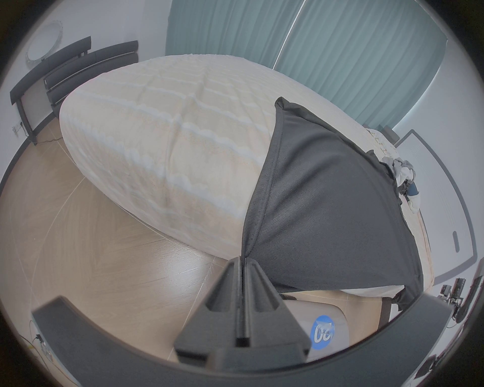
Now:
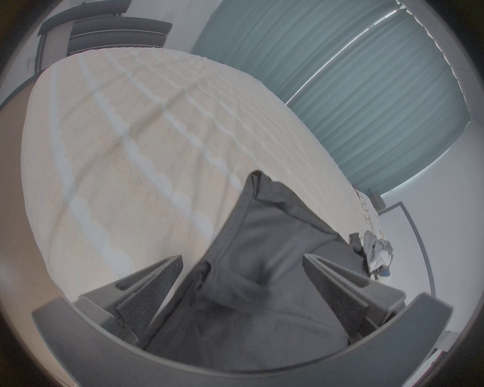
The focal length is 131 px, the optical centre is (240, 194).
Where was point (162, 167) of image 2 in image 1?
[225, 107]
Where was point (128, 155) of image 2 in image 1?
[202, 104]
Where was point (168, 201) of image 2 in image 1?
[238, 118]
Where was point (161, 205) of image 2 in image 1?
[235, 120]
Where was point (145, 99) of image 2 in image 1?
[186, 83]
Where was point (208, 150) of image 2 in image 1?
[242, 100]
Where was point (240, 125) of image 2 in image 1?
[250, 87]
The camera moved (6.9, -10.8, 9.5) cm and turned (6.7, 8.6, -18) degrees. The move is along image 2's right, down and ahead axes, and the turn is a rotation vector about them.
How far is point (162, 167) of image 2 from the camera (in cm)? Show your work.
Same point in image 1: (225, 107)
Lens distortion: too large to triangulate
Depth by eye ≈ 12.6 cm
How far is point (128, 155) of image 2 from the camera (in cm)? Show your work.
Same point in image 1: (202, 104)
Lens distortion: too large to triangulate
Depth by eye ≈ 10.6 cm
